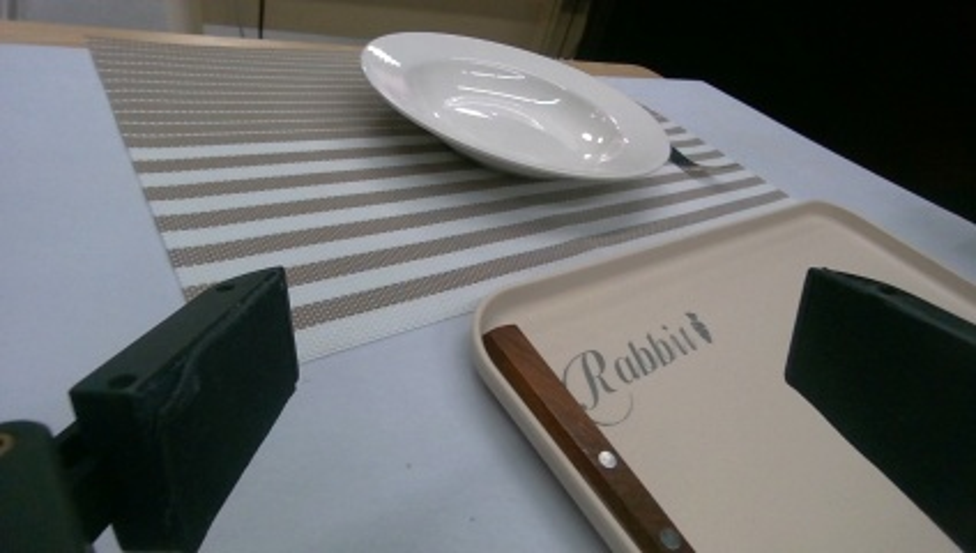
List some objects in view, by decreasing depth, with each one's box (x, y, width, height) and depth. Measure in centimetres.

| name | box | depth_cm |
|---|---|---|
| white plate | [361, 32, 309, 148] | 38.7 |
| striped placemat | [90, 39, 695, 320] | 25.3 |
| beige tray | [472, 203, 504, 350] | 22.6 |
| brown wooden handle knife | [483, 325, 210, 228] | 18.0 |

